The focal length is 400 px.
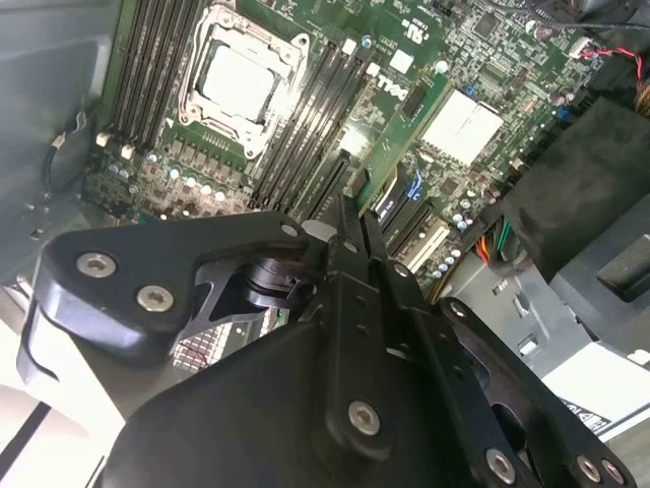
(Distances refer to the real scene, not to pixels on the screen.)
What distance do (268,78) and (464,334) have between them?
23.6cm

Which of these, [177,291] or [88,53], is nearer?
[177,291]

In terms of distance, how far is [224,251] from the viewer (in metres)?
0.10

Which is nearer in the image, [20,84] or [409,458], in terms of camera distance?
[409,458]

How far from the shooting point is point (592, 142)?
0.809ft

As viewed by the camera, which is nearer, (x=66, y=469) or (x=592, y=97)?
(x=592, y=97)

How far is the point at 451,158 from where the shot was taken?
0.32 metres

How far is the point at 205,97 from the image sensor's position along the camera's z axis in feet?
0.97

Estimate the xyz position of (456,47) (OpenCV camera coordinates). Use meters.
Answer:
(0.091, -0.132, 0.273)

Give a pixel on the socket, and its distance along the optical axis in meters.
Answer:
(239, 76), 0.286 meters

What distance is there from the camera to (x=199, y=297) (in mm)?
98

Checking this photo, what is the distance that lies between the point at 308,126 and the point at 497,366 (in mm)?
242

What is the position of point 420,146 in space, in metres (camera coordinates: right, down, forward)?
(0.075, -0.073, 0.311)

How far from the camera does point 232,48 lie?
277 millimetres

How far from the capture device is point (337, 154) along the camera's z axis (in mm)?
320

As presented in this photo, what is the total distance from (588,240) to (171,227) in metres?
0.22

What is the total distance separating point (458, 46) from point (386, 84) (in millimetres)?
54

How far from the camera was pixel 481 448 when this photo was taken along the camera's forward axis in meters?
0.07
